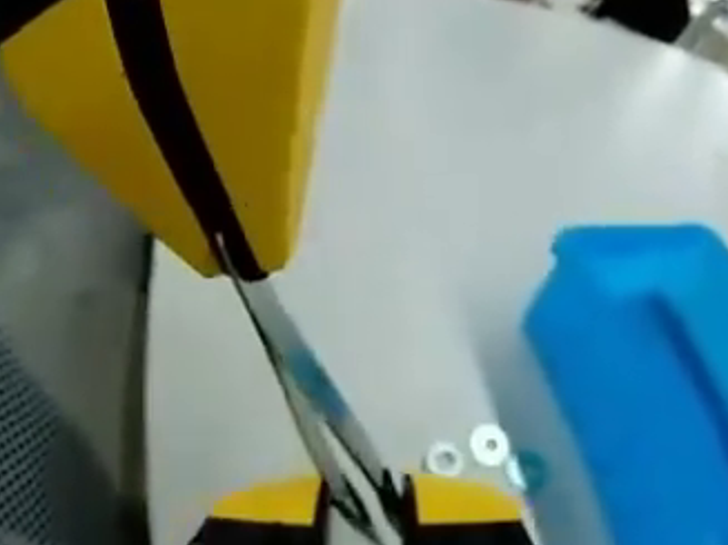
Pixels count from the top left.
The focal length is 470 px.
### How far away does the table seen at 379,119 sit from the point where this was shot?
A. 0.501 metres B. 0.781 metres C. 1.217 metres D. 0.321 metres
D. 0.321 metres

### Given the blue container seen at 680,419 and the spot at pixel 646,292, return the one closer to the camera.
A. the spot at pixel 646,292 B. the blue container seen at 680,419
B. the blue container seen at 680,419

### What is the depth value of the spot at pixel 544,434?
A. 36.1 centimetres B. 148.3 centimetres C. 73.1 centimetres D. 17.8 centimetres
D. 17.8 centimetres

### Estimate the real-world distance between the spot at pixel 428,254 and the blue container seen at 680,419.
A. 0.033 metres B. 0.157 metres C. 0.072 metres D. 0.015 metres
B. 0.157 metres

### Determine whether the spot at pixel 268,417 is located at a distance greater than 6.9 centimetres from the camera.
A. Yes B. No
A. Yes

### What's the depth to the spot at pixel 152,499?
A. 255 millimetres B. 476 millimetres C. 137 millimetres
C. 137 millimetres

